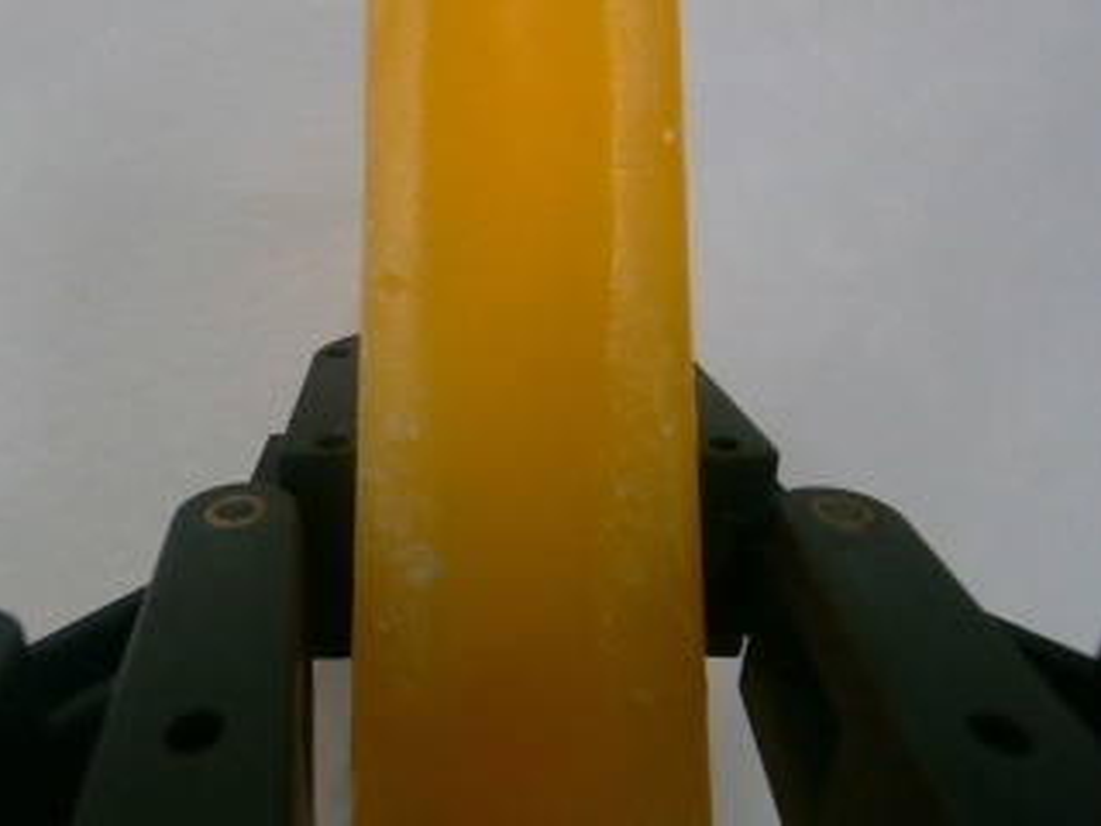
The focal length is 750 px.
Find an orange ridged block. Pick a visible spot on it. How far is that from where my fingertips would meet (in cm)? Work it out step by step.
Where the fingertips would meet: at (480, 381), depth: about 10.8 cm
Orange ridged block: at (531, 700), depth: about 6.9 cm
Forward = object depth - fingertip depth = 6.9 - 10.8 = -3.9 cm
Right of the fingertips: about 0.3 cm
Down from the fingertips: about 3.1 cm
Total distance = sqrt(forward^2 + right^2 + down^2) = sqrt((-3.9)^2 + 0.3^2 + 3.1^2) = 5.0 cm
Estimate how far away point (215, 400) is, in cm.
13.2
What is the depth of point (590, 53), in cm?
7.7
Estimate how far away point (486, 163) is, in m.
0.076
